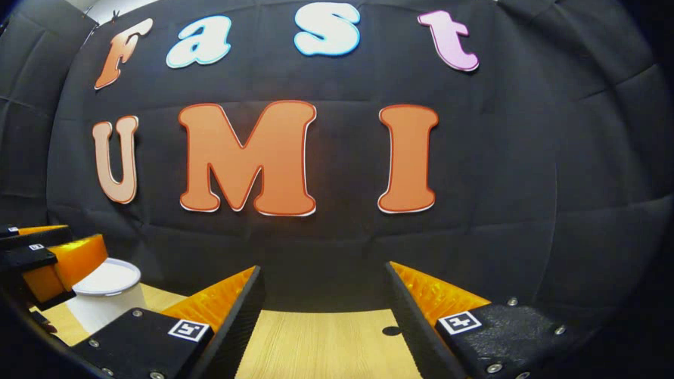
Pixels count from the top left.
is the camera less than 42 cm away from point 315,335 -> Nope
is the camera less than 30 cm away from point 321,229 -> Nope
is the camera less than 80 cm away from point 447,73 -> Yep
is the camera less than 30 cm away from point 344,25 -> Nope
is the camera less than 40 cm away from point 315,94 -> Nope
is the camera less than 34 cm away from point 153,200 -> Nope
